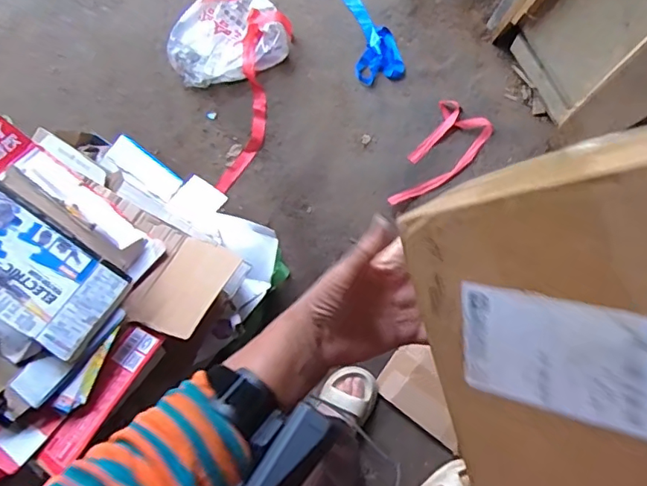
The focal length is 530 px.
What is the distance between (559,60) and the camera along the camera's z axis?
108.5 centimetres

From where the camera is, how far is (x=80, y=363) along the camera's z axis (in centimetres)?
98.4

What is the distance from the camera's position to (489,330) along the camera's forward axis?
0.356 metres

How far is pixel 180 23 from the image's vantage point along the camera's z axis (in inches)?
49.84

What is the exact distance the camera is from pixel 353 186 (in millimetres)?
1311

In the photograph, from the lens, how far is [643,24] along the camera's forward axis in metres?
0.812

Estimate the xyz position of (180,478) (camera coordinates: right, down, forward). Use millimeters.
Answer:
(-88, 146, 370)

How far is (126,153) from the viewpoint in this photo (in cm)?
130.1

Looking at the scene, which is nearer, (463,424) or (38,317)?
(463,424)

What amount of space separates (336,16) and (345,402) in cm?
94.4

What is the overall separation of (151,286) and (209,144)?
412 mm

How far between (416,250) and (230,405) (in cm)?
17.1

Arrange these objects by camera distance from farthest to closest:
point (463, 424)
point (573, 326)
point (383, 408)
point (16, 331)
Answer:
1. point (383, 408)
2. point (16, 331)
3. point (463, 424)
4. point (573, 326)

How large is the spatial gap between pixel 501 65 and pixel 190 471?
1.227 meters

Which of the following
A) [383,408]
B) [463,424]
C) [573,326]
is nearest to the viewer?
[573,326]

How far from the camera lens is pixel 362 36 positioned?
4.270 ft

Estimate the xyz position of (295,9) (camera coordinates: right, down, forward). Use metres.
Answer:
(-0.070, -0.617, 1.324)

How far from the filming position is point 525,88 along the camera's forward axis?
1.263 metres

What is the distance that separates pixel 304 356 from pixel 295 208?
0.893 m

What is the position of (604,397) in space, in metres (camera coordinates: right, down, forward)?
(0.172, 0.092, 0.321)

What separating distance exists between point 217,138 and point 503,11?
76.7 centimetres

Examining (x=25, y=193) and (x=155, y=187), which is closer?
(x=25, y=193)

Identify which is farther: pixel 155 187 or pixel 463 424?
pixel 155 187
